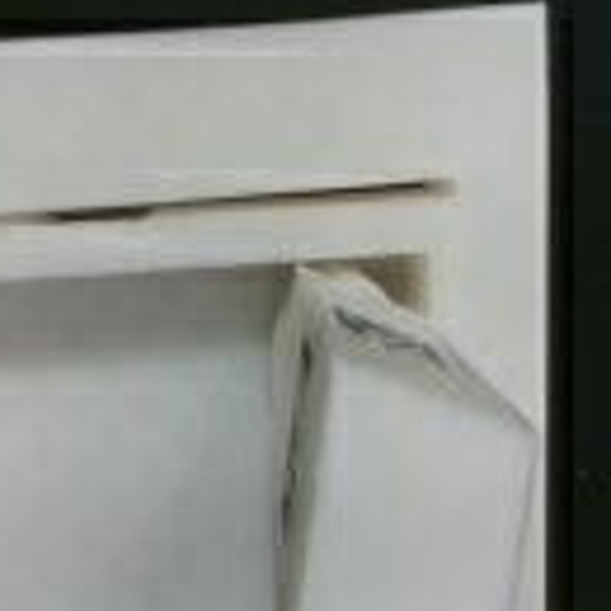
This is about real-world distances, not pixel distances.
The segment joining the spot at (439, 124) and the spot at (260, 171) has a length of 39 mm.
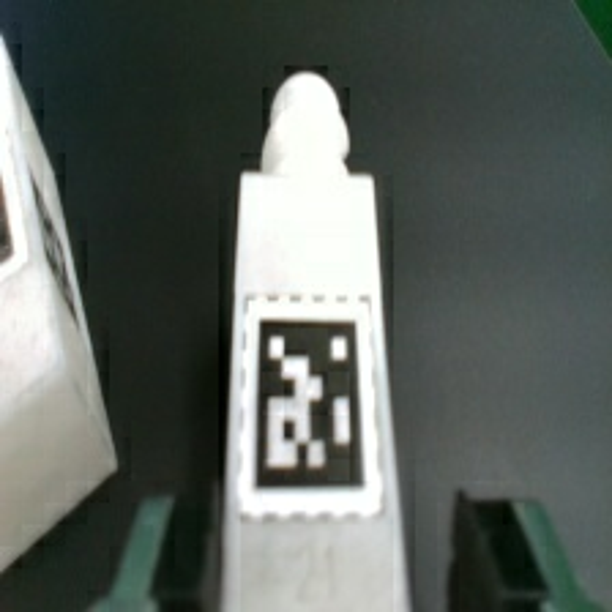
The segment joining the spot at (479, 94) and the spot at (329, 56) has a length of 54 mm.
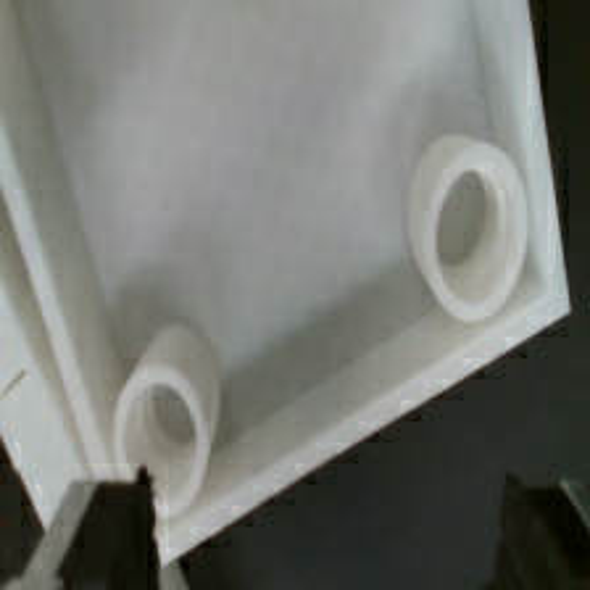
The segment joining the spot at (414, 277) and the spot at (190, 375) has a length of 88 mm.
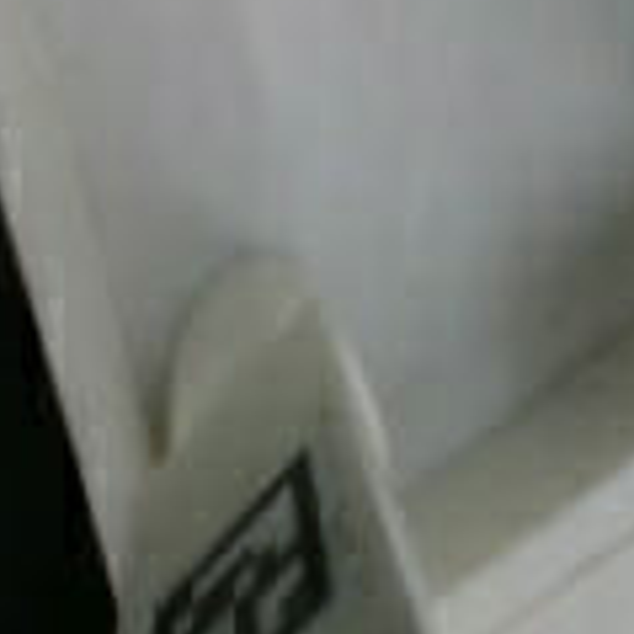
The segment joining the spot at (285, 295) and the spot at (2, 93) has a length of 45 mm.
